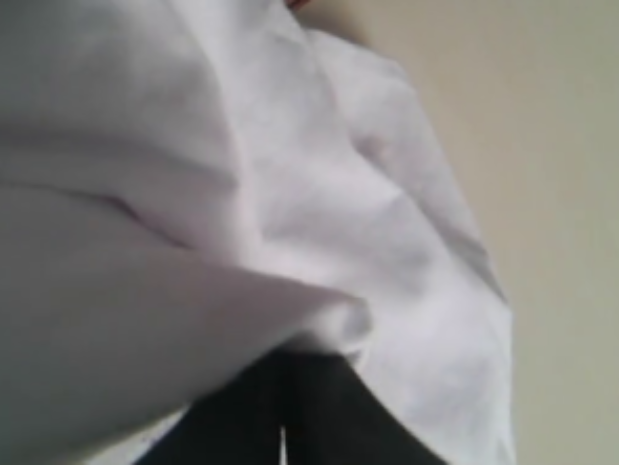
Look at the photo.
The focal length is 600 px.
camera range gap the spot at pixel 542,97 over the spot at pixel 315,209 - 8 cm.
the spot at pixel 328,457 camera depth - 7 cm.
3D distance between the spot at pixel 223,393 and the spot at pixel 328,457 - 2 cm.
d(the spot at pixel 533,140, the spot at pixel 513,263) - 6 cm.
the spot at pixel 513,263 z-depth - 29 cm.
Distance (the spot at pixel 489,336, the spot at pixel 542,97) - 13 cm.
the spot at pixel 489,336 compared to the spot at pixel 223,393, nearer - The spot at pixel 223,393.
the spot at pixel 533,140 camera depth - 30 cm.
